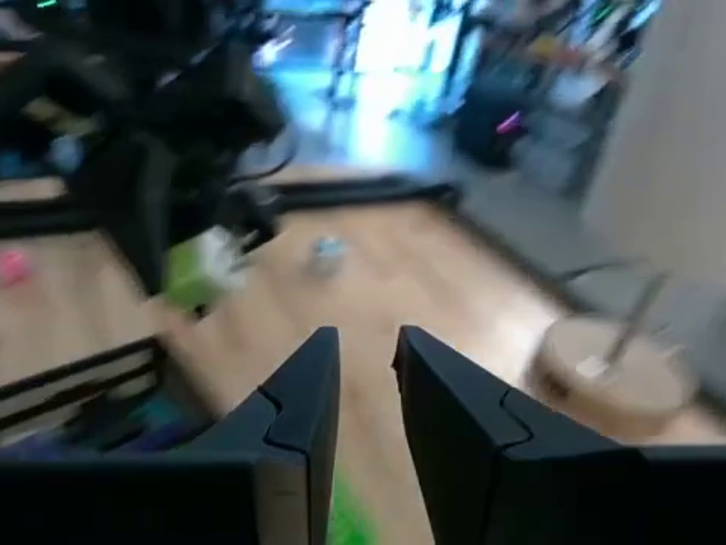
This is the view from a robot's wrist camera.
the white cylinder left-right relation to gripper = right
tool tip to the white cylinder along axis (centimeters) = 24.4
